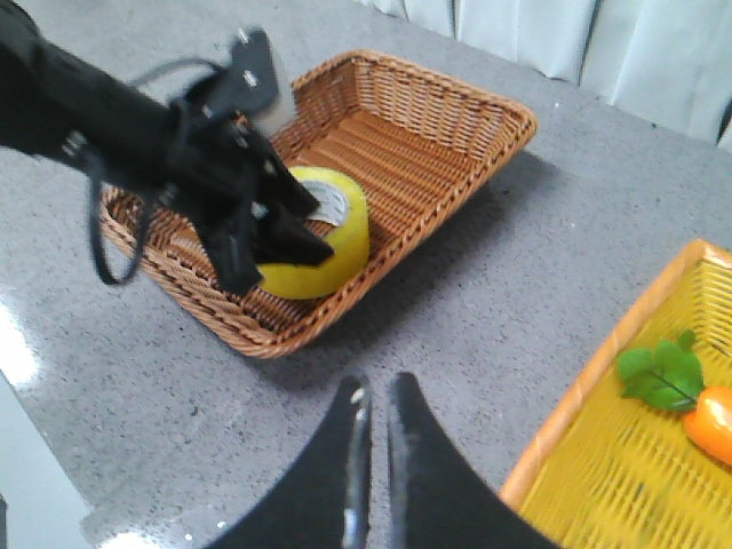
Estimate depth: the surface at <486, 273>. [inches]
Approximately 18.7 inches.

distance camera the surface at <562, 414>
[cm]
31.8 centimeters or so.

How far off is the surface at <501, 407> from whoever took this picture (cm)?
That's 39.4 centimeters.

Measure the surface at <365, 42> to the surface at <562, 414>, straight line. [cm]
The distance is about 58.6 centimeters.

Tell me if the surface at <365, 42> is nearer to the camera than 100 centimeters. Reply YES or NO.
YES

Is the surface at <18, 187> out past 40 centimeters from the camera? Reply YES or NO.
YES

